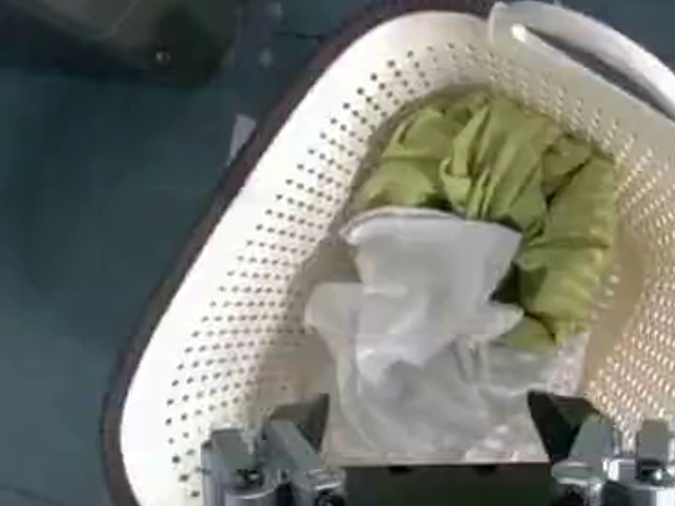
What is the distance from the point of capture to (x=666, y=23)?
1.829 feet

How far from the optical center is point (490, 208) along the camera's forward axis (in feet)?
1.585

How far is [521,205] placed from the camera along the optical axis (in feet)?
1.564

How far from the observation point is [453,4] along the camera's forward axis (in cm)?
39.5

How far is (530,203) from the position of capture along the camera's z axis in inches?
18.70

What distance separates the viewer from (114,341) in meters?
0.799

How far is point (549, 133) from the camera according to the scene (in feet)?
1.517

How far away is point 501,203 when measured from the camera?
47.9 centimetres
